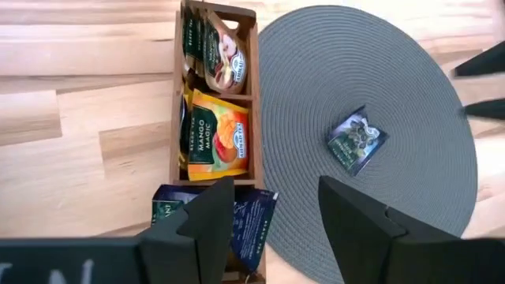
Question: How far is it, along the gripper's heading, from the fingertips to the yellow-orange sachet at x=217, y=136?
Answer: 0.100m

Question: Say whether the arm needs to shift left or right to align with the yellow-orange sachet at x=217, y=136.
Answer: left

